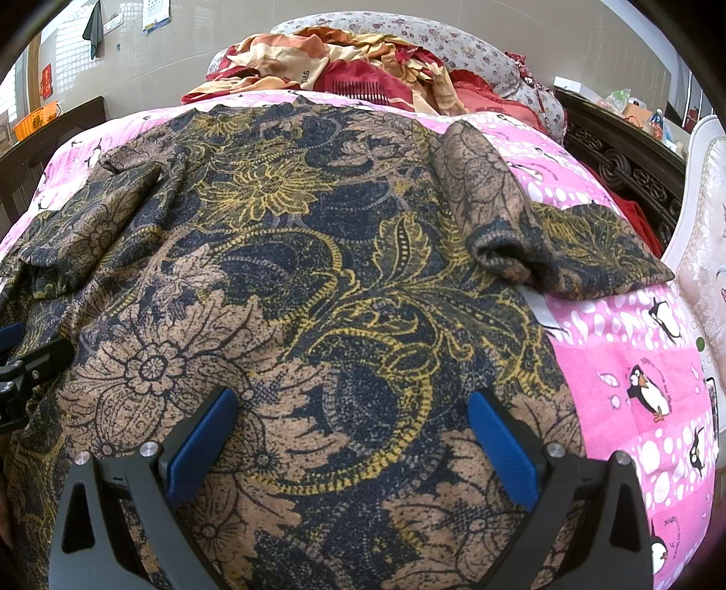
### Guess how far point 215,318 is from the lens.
120 mm or so.

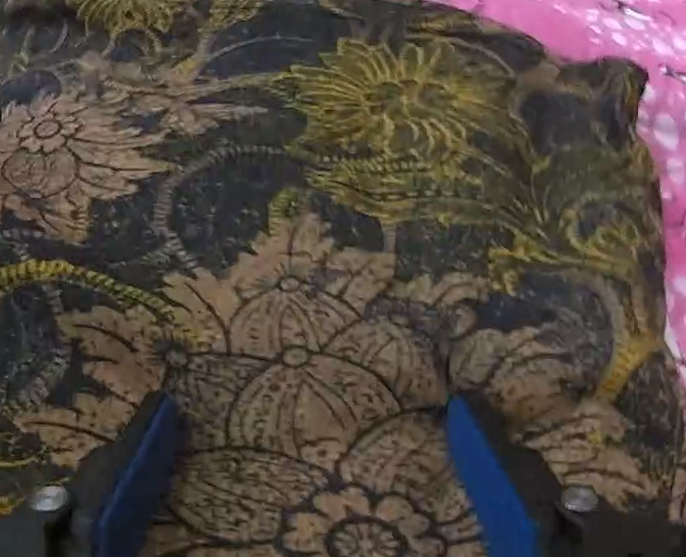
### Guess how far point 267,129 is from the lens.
181 mm or so.

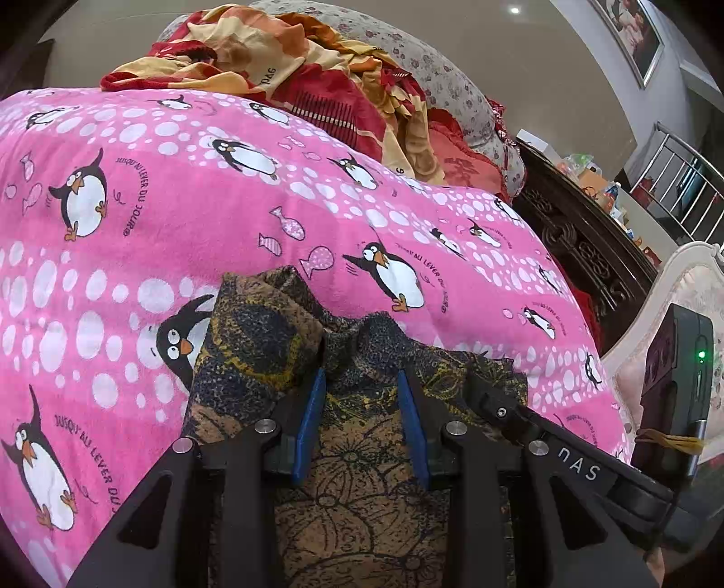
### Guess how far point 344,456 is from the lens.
90 mm or so.

